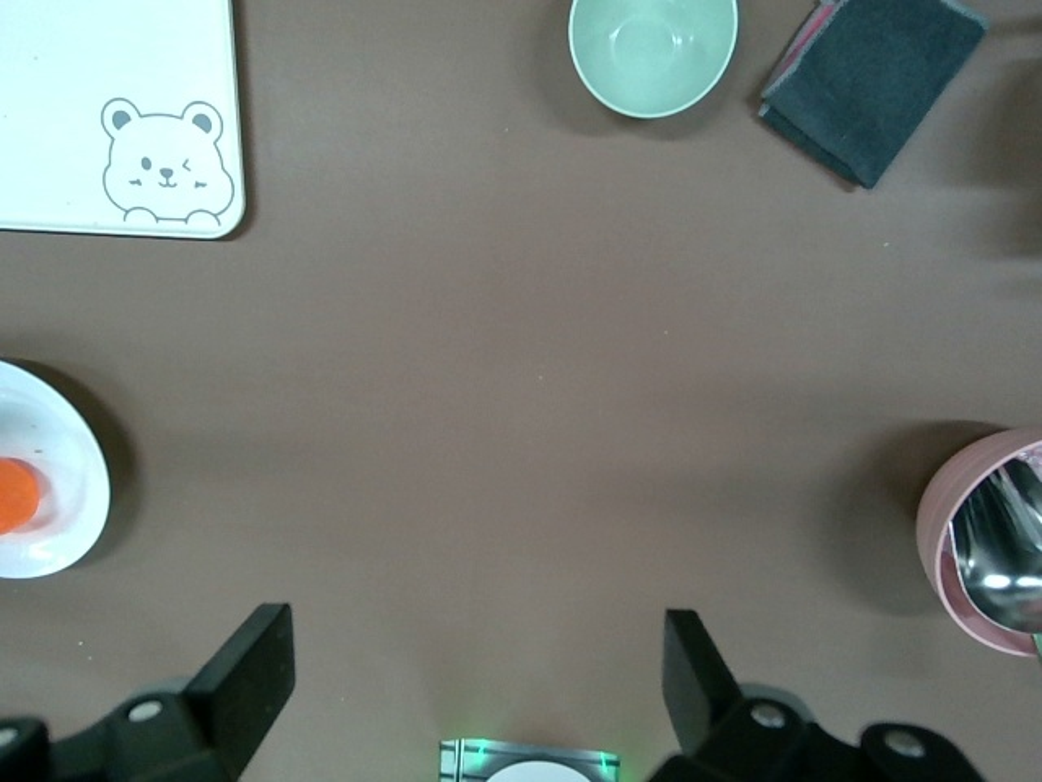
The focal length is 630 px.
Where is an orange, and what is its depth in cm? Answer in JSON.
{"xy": [20, 492], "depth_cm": 58.5}
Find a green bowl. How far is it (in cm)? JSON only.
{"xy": [648, 57], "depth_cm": 48.9}
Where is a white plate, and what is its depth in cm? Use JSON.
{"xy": [44, 432], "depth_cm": 59.7}
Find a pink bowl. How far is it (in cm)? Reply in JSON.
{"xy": [971, 465], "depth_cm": 49.8}
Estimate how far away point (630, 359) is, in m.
0.560
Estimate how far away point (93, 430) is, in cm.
60.5
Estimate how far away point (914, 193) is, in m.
0.513
